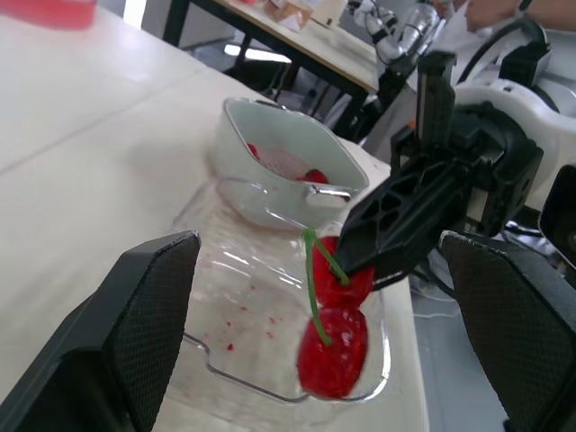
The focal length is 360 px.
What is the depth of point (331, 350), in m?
0.119
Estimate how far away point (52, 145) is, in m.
0.323
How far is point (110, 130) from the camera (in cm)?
37.9
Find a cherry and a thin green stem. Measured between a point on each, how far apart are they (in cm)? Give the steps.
Cherry: pixel (328, 368), depth ≈ 11.7 cm
Thin green stem: pixel (309, 234), depth ≈ 13.1 cm
Offset across the image ≈ 4.4 cm
Depth offset = 13.1 − 11.7 = 1.4 cm
Straight-line distance = √(offset across the image² + depth offset²) = √(4.4² + 1.4²) = 4.6 cm
